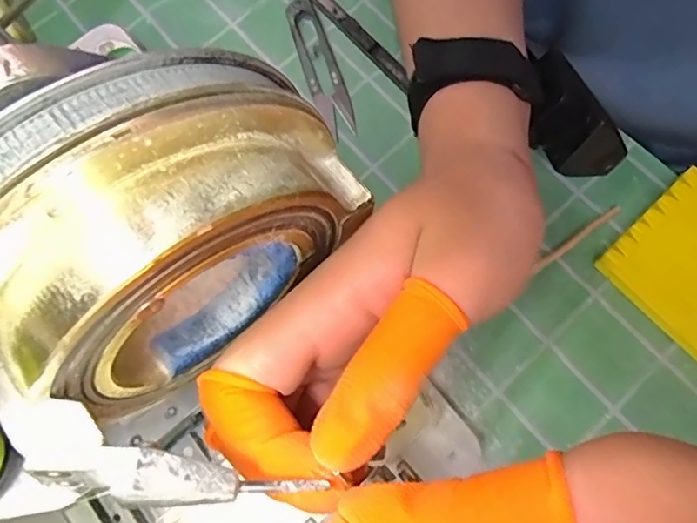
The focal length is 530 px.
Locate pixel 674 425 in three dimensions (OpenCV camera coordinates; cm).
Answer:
(16.8, 8.4, 26.4)

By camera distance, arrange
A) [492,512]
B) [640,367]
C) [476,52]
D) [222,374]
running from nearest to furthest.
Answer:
[492,512]
[222,374]
[476,52]
[640,367]

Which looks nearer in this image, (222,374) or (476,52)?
(222,374)

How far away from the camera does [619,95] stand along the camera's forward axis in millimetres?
315

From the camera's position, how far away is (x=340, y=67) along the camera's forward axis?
1.110 feet

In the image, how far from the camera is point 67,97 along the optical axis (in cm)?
11.6

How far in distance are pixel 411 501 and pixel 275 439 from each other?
0.04m

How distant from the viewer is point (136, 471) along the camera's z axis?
0.12 m

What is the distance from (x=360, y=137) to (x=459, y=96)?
0.12 metres

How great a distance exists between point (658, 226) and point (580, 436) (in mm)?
121

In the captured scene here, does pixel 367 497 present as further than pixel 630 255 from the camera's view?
No

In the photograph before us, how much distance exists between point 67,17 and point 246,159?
1.134ft

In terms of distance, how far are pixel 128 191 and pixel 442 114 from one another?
0.468 feet

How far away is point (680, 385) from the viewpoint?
0.27m

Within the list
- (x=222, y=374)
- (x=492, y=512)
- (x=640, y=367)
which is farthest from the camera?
(x=640, y=367)

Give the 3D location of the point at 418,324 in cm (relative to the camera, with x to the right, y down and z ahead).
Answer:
(2.0, 1.7, 14.9)

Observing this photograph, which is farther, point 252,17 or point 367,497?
point 252,17

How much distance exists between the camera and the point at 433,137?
21.5 cm

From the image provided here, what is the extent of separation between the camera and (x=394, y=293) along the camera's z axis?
0.527 ft

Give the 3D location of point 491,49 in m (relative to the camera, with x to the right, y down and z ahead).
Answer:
(0.063, -0.094, 0.227)

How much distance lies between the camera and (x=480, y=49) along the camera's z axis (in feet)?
0.74

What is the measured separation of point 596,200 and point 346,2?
208 mm

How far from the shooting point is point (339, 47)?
0.35m
